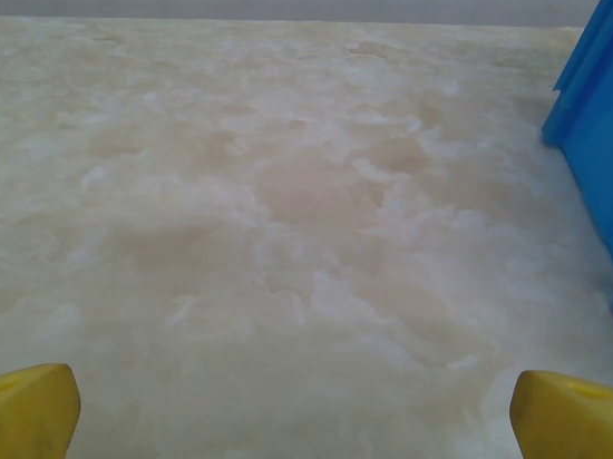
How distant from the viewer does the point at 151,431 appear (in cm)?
15.2

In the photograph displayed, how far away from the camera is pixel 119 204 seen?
22.6cm

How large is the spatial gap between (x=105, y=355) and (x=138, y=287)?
0.109 ft

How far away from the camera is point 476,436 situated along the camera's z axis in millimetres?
160

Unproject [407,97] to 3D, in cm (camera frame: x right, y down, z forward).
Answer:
(7.3, -9.5, 31.9)

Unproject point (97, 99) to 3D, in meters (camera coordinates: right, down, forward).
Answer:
(-0.142, -0.088, 0.291)

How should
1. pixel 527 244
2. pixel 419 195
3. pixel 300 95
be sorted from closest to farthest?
pixel 527 244 → pixel 419 195 → pixel 300 95

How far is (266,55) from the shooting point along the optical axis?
0.352 m

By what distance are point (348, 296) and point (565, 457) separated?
12.1 centimetres

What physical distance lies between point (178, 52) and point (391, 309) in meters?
0.270

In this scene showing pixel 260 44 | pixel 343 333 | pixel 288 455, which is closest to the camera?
pixel 288 455

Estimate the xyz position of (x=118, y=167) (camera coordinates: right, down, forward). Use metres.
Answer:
(-0.107, -0.035, 0.246)

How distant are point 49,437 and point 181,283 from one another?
115 millimetres

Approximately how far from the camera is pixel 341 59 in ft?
1.160

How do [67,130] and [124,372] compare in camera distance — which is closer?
[124,372]

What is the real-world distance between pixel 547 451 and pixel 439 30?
0.401 metres

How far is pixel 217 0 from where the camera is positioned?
398 millimetres

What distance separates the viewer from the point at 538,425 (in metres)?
0.088

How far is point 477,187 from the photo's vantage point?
0.256m

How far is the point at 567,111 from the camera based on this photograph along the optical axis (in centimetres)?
26.9

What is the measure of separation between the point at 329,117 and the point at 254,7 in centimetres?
18.3

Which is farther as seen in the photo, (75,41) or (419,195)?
(75,41)

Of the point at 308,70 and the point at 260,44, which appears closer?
the point at 308,70
